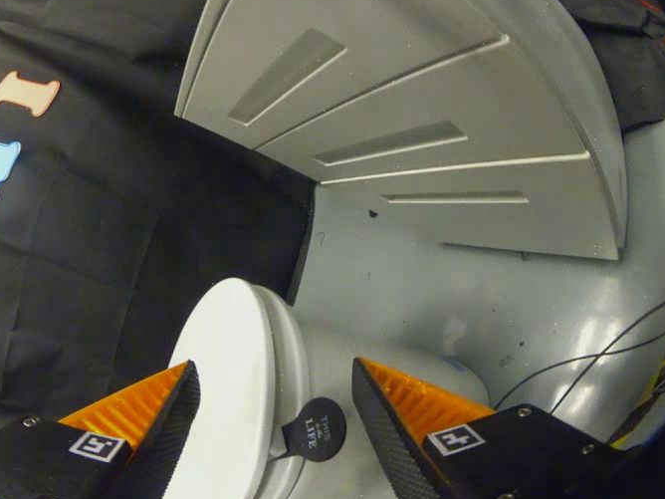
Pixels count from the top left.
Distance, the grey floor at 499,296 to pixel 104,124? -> Around 118.1 cm.
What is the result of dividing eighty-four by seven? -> Twelve
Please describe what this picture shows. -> The picture shows a gripper with black and orange fingers above a pale lidded container, with a grey fan-shaped panel and black fabric lying nearby on a grey surface.
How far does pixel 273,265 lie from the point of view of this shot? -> It's roughly 118.1 cm from the lens.
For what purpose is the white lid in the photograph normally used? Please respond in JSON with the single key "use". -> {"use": "covering and closing a container"}
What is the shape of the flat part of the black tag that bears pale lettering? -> The flat part of the tag is round.
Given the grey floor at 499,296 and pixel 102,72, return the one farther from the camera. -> Pixel 102,72 is deeper.
